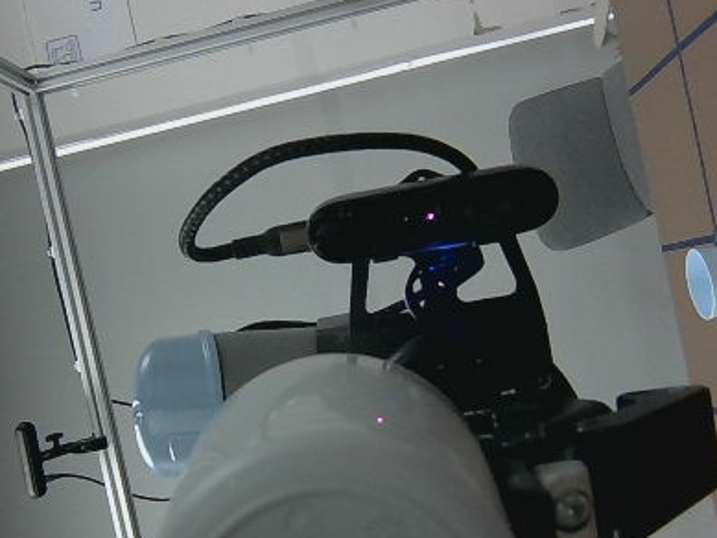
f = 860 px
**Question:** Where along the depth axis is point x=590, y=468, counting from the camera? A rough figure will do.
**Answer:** approximately 20 cm

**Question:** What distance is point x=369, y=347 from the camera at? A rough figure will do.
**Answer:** approximately 34 cm

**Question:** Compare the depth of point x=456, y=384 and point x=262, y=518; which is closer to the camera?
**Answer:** point x=262, y=518

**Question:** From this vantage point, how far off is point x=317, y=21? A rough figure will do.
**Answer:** approximately 139 cm

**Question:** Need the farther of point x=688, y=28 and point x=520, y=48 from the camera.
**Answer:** point x=520, y=48

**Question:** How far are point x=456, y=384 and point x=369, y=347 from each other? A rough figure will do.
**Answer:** approximately 7 cm

